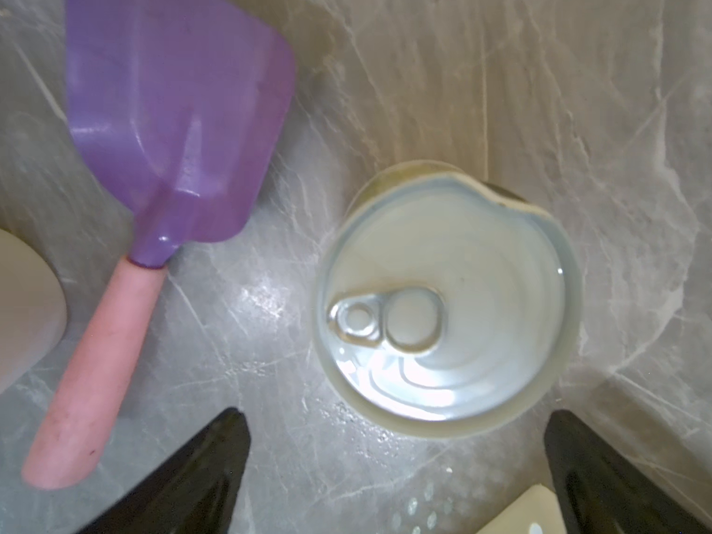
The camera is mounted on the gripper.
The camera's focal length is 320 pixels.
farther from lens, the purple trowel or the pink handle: pink handle
